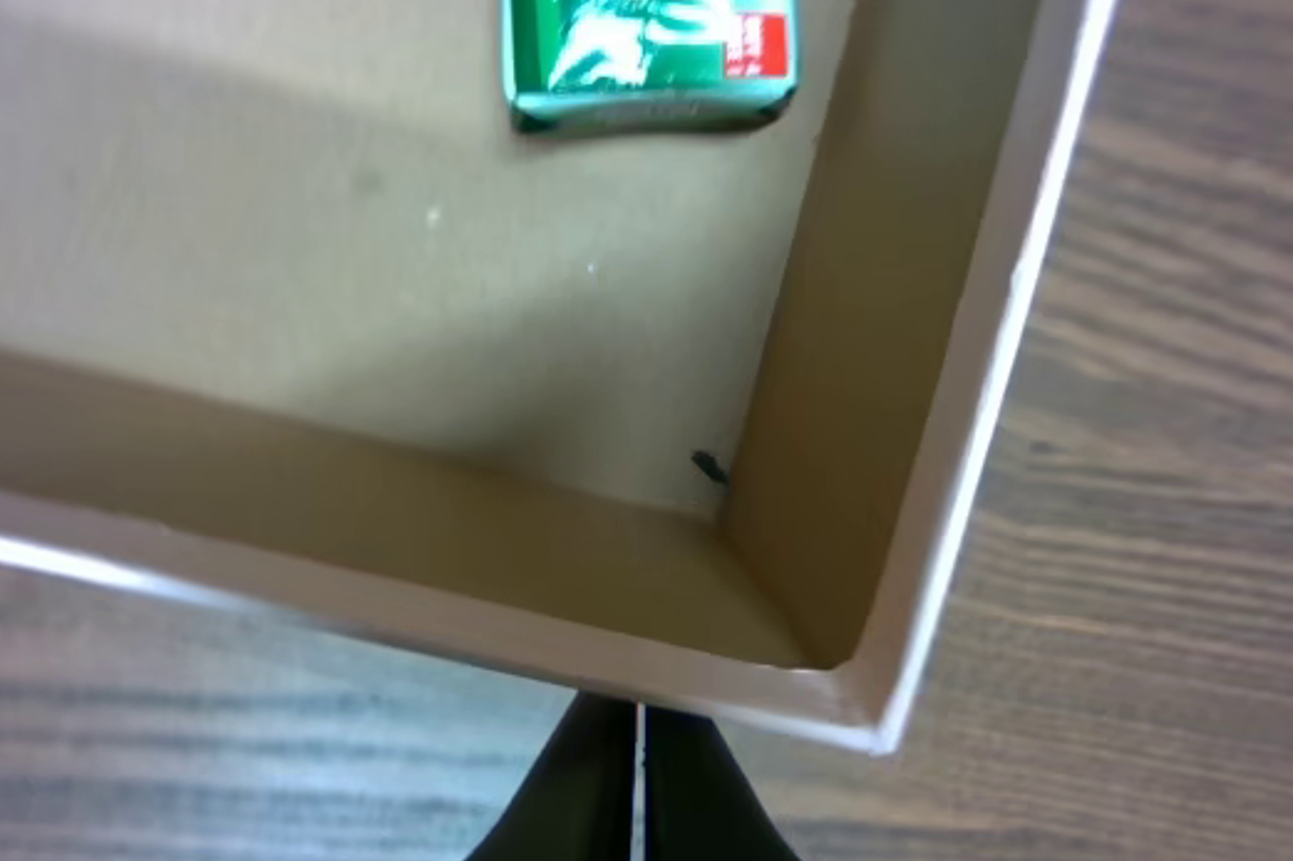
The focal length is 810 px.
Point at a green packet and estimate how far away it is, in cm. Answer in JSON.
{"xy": [634, 53], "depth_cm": 14.6}
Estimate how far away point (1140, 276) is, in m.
0.18
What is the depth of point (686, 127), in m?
0.17
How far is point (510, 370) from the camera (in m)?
0.18
